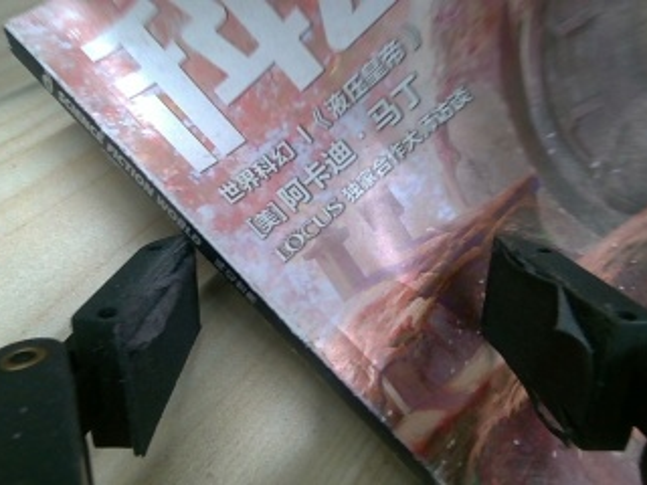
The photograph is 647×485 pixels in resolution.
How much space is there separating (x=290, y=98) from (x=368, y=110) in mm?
19

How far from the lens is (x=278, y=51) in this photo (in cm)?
9.5

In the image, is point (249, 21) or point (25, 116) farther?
point (25, 116)

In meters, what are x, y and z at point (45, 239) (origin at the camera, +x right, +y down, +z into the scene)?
(-0.067, -0.001, 0.102)

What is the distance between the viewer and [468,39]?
4.38 inches

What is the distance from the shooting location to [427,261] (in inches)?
3.97

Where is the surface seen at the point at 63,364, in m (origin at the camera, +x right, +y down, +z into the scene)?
(-0.034, 0.016, 0.056)

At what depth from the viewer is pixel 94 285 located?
0.100 meters

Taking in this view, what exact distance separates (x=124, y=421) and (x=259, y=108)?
0.212 feet

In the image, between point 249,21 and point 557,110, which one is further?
point 557,110

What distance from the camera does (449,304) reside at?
10.0cm

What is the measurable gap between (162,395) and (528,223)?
0.094 m

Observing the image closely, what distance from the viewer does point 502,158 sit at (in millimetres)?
113

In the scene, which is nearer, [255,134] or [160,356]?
[160,356]

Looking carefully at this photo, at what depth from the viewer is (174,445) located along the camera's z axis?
92mm

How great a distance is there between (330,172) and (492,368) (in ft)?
0.181

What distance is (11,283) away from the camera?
9.6cm

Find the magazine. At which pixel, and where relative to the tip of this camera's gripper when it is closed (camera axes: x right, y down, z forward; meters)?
[383, 203], offset (0.009, -0.017, -0.013)
